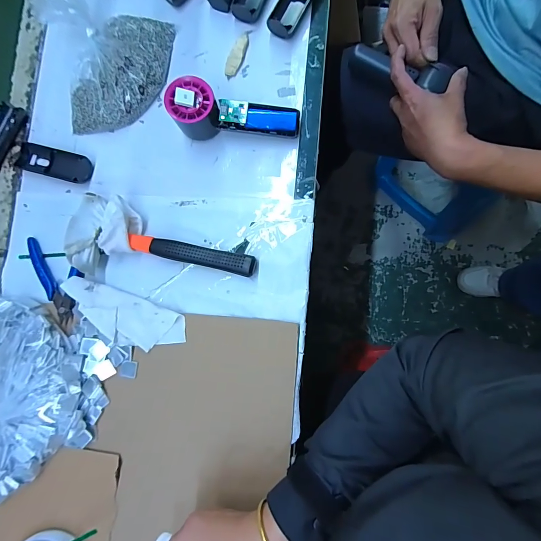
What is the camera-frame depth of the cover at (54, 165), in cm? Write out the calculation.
Edges: (19, 153), (92, 173)
True span across the view ≈ 10.2 cm
Span in pixels = √((92 − 19)² + (173 − 153)²) = 76 px
Focal length ≈ 320 px
Distance from the camera = focal length × true span / span in pixels = 320 × 10.2 / 76 = 42.9 cm
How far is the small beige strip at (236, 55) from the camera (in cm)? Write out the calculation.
Edges: (248, 32), (227, 77)
True span across the view ≈ 6.6 cm
Span in pixels = √((248 − 227)² + (77 − 32)²) = 50 px
Distance from the camera = focal length × true span / span in pixels = 320 × 6.6 / 50 = 42.2 cm
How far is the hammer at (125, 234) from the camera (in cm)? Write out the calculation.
Edges: (65, 254), (255, 258)
True span across the view ≈ 23.3 cm
Span in pixels = √((255 − 65)² + (258 − 254)²) = 190 px
Distance from the camera = focal length × true span / span in pixels = 320 × 23.3 / 190 = 39.2 cm
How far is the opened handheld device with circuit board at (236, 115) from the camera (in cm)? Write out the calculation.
Edges: (164, 92), (297, 136)
True span across the view ≈ 17.4 cm
Span in pixels = √((297 − 164)² + (136 − 92)²) = 140 px
Distance from the camera = focal length × true span / span in pixels = 320 × 17.4 / 140 = 39.8 cm
